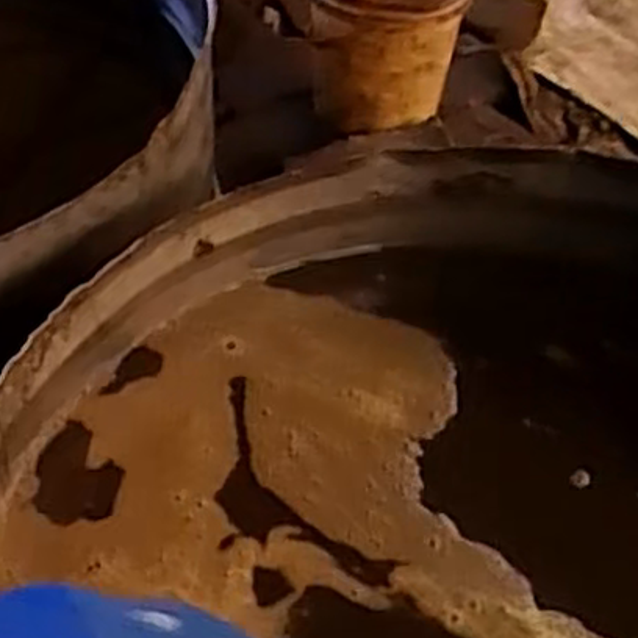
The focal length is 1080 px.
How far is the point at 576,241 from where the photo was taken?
639 mm

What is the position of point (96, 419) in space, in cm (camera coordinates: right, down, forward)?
(-11.9, 5.4, 56.9)

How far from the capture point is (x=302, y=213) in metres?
0.63

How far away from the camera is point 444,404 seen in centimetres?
59.1

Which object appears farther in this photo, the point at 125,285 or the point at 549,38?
the point at 549,38

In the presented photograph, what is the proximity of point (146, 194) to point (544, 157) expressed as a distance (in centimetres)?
23.1

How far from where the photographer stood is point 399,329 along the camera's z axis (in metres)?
0.63

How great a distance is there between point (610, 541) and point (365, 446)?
127 millimetres

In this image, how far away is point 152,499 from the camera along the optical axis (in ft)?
1.77

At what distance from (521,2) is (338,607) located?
0.84m

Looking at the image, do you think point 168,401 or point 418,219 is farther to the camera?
point 418,219

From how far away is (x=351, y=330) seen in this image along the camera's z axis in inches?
24.83

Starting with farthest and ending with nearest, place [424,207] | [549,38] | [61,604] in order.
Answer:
[549,38] → [424,207] → [61,604]

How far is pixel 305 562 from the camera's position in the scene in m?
0.53

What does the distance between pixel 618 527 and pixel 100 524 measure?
0.26 meters

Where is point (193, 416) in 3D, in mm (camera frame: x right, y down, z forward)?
(-67, 52, 569)

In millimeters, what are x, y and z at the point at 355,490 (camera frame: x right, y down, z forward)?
(18, 86, 553)

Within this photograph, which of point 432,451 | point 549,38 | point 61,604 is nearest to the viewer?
point 61,604

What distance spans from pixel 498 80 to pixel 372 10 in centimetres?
20.1

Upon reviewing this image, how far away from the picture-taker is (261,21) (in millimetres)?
1196

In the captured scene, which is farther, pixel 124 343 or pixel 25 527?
pixel 124 343

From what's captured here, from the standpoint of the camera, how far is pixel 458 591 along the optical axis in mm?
519

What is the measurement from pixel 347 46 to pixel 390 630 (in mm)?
602
